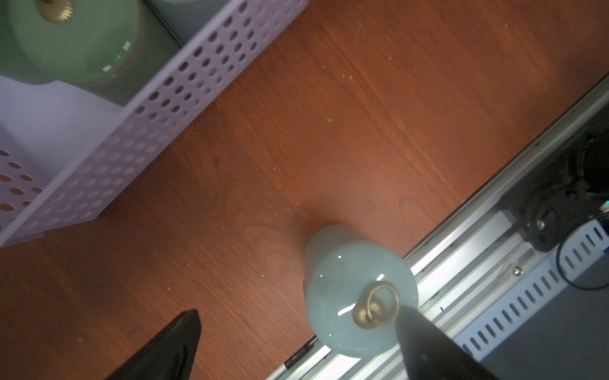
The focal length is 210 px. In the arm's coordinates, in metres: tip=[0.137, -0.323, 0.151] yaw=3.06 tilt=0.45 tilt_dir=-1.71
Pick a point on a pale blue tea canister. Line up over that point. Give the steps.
Pale blue tea canister: pixel (359, 289)
Spot straight below the gripper: (296, 240)
Gap right in the picture ≈ 0.040 m
Gap up in the picture ≈ -0.009 m
Picture right, in the arm's axes = (cos(yaw), sin(yaw)) = (cos(3.06), sin(3.06)) = (-0.997, 0.082)
Picture up, in the arm's axes = (-sin(yaw), cos(yaw)) = (-0.082, -0.997)
Move = gap right * picture right + gap up * picture up = 0.040 * (-0.997, 0.082) + (-0.009) * (-0.082, -0.997) = (-0.039, 0.012) m
Goal = tip + move = (0.137, -0.323) + (-0.039, 0.012) = (0.098, -0.311) m
Length of the move = sqrt((-0.039)^2 + 0.012^2) = 0.041 m
Lined up already (within 0.02 m)? 0.041 >= 0.02, so no
